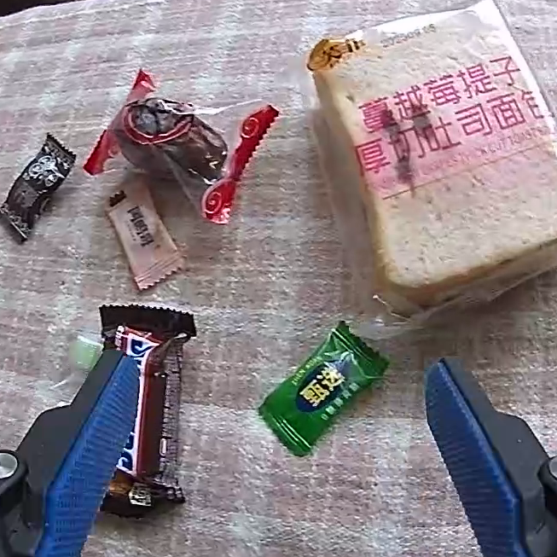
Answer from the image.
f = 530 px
If the aim is to nudge the black candy located at (36, 188) so it ends up further from the red-ended date pack, should the gripper contact the black candy located at (36, 188) on its left or right side from the camera's perspective?
Right
Between the claim that the pink sachet located at (144, 240) is further left than the green candy located at (323, 391) and the claim that the green candy located at (323, 391) is further left than the pink sachet located at (144, 240), which is mistaken, the first claim or the second claim?
The second claim
To widen the gap between the green candy located at (323, 391) and the red-ended date pack, which way in the picture should the green candy located at (323, 391) be slid, right or left?
Right
Which is safer from a crop that removes the bottom part of the photo, the pink sachet located at (144, 240) or the red-ended date pack?
The red-ended date pack
